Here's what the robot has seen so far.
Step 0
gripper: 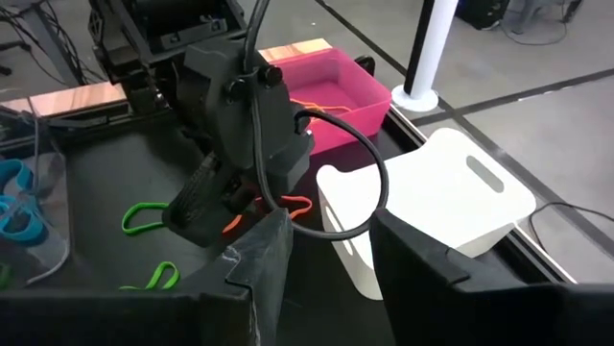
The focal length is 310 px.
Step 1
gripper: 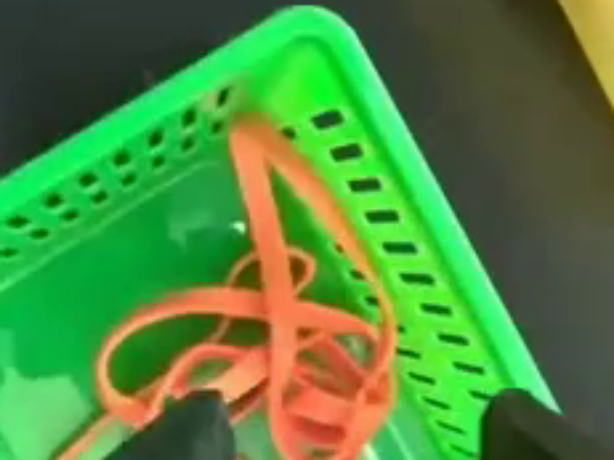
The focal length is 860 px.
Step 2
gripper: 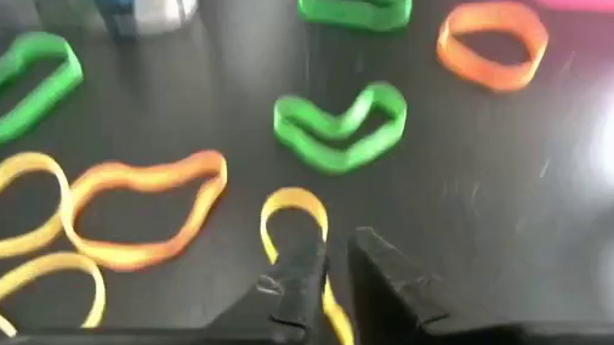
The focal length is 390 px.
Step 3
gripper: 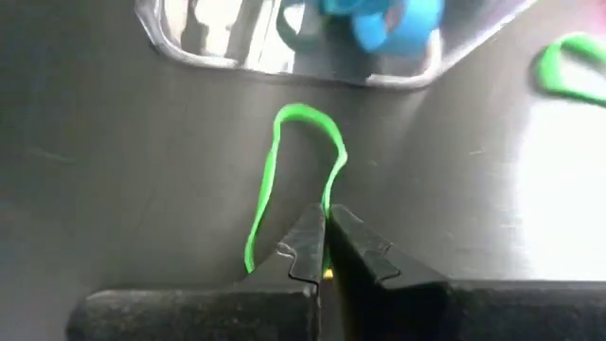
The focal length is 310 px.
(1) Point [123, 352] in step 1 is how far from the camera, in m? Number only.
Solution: 0.190
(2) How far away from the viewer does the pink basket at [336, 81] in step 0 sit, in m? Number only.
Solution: 0.593
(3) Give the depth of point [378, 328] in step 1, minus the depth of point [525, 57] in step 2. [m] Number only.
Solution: -0.051
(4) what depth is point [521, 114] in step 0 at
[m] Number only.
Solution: 1.889
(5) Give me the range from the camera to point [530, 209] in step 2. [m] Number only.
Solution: 0.184
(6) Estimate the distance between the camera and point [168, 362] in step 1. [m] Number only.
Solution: 0.193
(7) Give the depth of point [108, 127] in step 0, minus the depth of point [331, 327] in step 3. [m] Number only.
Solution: 0.394
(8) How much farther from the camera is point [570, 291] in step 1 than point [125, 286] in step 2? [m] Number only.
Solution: 0.069
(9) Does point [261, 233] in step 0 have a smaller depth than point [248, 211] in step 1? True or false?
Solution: True
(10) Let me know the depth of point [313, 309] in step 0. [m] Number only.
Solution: 0.317
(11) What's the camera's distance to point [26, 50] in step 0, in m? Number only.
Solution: 2.377
